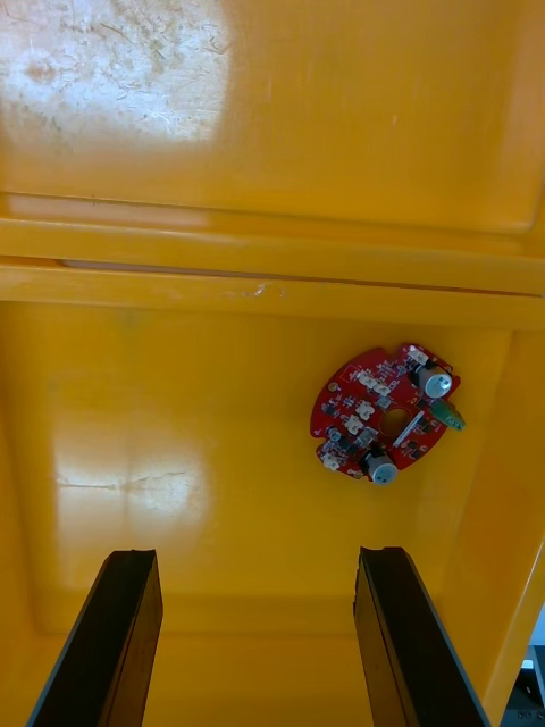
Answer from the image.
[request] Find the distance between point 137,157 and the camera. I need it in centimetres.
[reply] 22.0 centimetres.
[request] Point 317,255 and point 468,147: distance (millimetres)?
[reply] 116 millimetres
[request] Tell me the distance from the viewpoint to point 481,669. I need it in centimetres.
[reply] Depth: 28.3 centimetres.
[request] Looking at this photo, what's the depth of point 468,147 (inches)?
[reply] Somewhere near 8.9 inches.
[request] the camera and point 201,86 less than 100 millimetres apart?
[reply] no
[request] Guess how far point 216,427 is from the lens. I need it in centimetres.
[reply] Approximately 27.5 centimetres.
